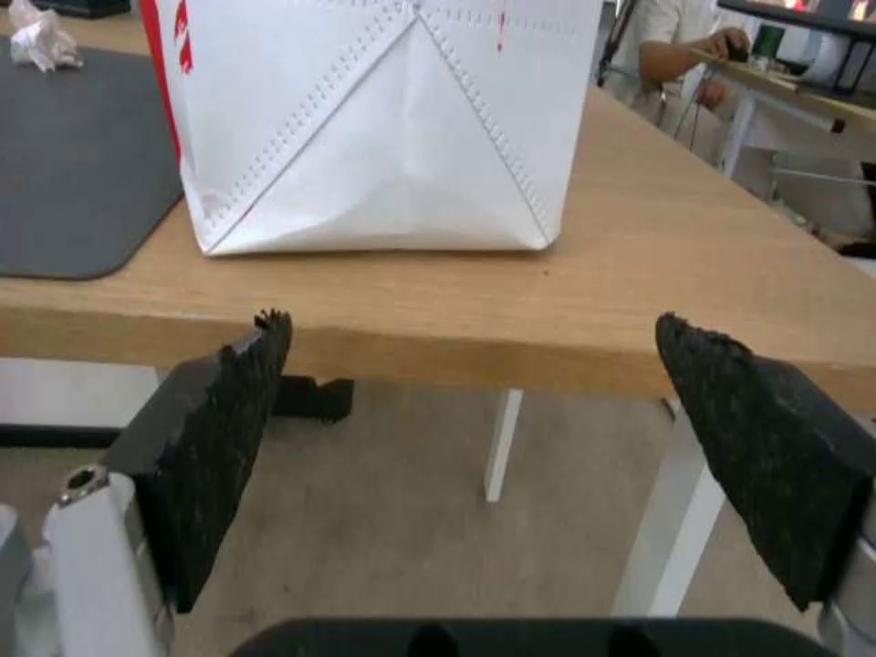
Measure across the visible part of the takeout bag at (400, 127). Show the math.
Actual size ~ 22.0 cm
Edges: (173, 127), (578, 127)
Size in the image = 578 - 173 = 405 px
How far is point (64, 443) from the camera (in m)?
1.091
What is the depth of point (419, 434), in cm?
131.3
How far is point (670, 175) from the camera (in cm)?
43.0
